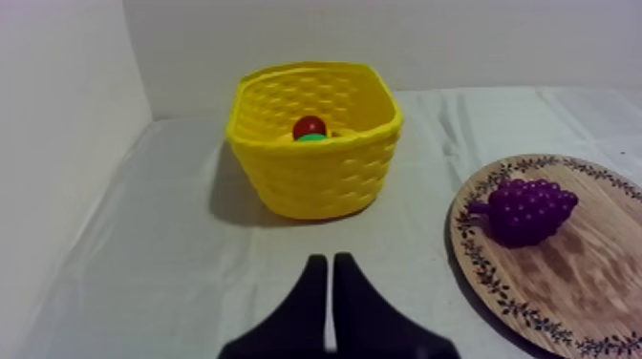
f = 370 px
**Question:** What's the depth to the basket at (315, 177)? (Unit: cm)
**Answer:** 37.9

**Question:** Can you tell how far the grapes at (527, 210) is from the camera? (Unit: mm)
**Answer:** 341

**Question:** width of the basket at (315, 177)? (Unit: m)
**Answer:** 0.176

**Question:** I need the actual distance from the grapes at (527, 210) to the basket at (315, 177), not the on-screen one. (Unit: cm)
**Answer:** 22.6

